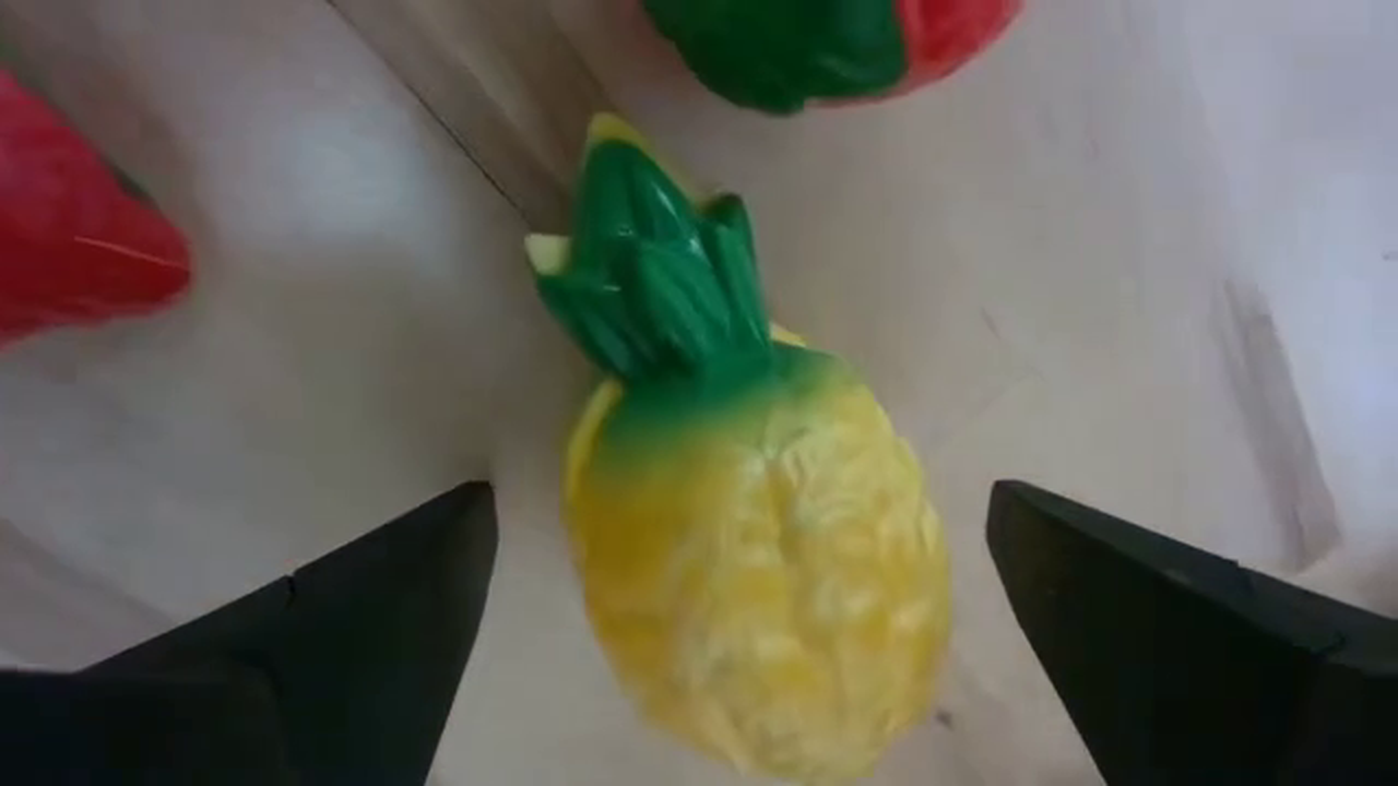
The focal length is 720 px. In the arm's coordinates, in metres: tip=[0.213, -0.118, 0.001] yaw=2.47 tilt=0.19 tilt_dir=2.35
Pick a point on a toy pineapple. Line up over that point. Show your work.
Toy pineapple: at (752, 555)
Going straight down, the gripper lands at: (764, 512)
Gap right in the picture ≈ -0.010 m
Gap up in the picture ≈ 0.015 m (measured in the arm's xy plane; from this camera angle, the point appears below the landing spot)
Picture right, in the arm's axes = (cos(yaw), sin(yaw)) = (cos(2.47), sin(2.47)) = (-0.783, 0.622)
Picture up, in the arm's axes = (-sin(yaw), cos(yaw)) = (-0.622, -0.783)
Move = gap right × picture right + gap up × picture up = -0.010 × (-0.783, 0.622) + 0.015 × (-0.622, -0.783) = (-0.001, -0.018) m
New position = tip + move = (0.213, -0.118) + (-0.001, -0.018) = (0.212, -0.136) m
Distance to move = √((-0.001)² + (-0.018)²) = 0.018 m
Lined up to begin with (within 0.02 m)? 0.018 < 0.02, so yes
